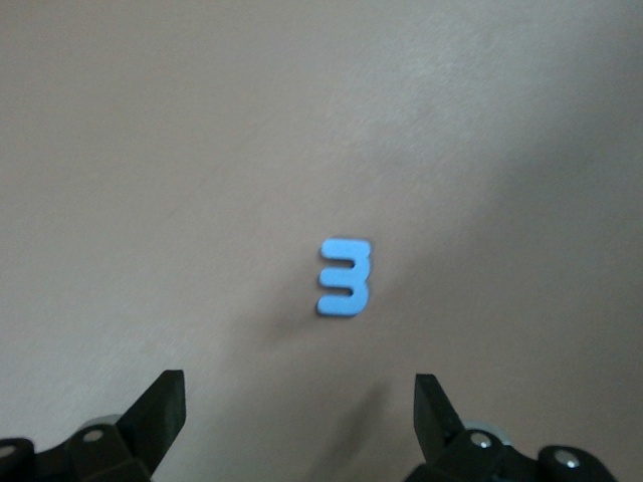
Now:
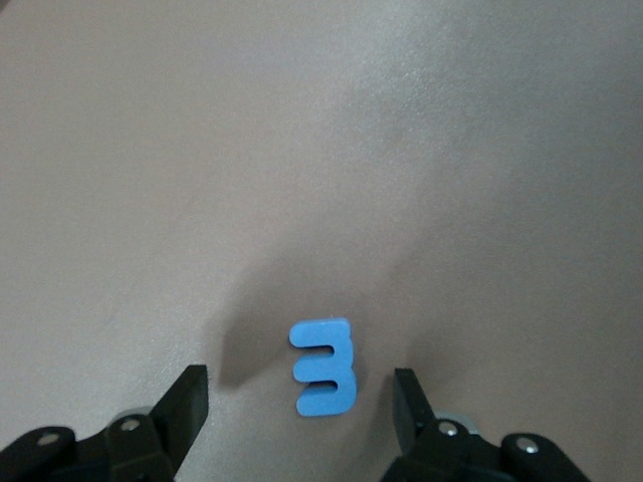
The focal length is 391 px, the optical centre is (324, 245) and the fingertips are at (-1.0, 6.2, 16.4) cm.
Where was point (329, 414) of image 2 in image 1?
[343, 314]
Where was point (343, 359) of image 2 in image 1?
[360, 272]
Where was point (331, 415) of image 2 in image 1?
[344, 315]
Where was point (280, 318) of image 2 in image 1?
[314, 233]
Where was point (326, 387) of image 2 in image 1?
[344, 292]
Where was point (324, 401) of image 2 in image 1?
[340, 303]
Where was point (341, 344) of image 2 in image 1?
[360, 261]
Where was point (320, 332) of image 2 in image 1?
[346, 249]
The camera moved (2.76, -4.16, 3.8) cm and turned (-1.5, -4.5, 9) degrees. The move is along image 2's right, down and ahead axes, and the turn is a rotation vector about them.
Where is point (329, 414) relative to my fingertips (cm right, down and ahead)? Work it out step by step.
Match in image 1: (343, 314)
Lens distortion: small
With the camera's turn undone = (343, 314) rotated by (1.5, 4.5, -9) degrees = (384, 298)
Disparity in y = 298 - 414 = -116 px
Pixels from centre = 298 - 245 = 53 px
Depth = (focal length * move down - pixels from centre * move ahead) / disparity = (391 * (-4.16) - 53 * 3.8) / (-116) = (-1626.56 - 201.4) / (-116) = -1827.96 / (-116) = 15.8 cm
Right of the camera = (x - centre x) * depth / focal length = (329 - 324) * 15.8 / 391 = 0.2 cm
Down from the camera = (y - centre y) * depth / focal length = (414 - 245) * 15.8 / 391 = 6.8 cm
Offset = (right, down, depth) - fingertips = (0.2, 6.8, 15.8) - (-1.0, 6.2, 16.4) = (1.2, 0.6, -0.6) cm
If I closed now, would that point be between the fingertips? yes
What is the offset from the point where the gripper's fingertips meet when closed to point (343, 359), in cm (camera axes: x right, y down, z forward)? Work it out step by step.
Match in image 1: (360, 272)
Lens distortion: small
With the camera's turn undone = (360, 272) rotated by (1.5, 4.5, -9) degrees = (394, 254)
Disparity in y = 254 - 359 = -105 px
Pixels from centre = 254 - 245 = 9 px
Depth = (focal length * move down - pixels from centre * move ahead) / disparity = (391 * (-4.16) - 9 * 3.8) / (-105) = (-1626.56 - 34.2) / (-105) = -1660.76 / (-105) = 15.8 cm
Right of the camera = (x - centre x) * depth / focal length = (343 - 324) * 15.8 / 391 = 0.8 cm
Down from the camera = (y - centre y) * depth / focal length = (359 - 245) * 15.8 / 391 = 4.6 cm
Offset = (right, down, depth) - fingertips = (0.8, 4.6, 15.8) - (-1.0, 6.2, 16.4) = (1.8, -1.6, -0.6) cm
If I closed now, would that point be between the fingertips? maybe
